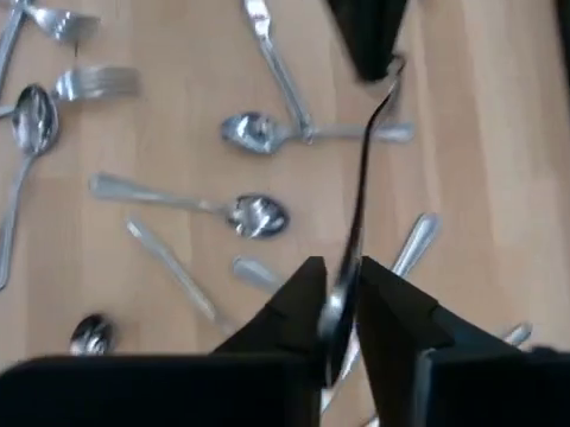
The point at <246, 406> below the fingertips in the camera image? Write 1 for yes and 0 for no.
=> 1
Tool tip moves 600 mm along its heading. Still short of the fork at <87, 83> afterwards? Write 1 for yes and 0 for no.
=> 0
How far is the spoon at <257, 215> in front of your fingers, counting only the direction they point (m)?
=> 0.213
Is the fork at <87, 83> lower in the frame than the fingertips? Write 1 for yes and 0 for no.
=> 0
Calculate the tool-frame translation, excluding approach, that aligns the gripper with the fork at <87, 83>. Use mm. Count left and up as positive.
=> 201, 42
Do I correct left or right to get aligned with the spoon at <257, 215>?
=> left
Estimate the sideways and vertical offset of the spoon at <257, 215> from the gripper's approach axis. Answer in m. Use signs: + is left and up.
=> 0.049, -0.064
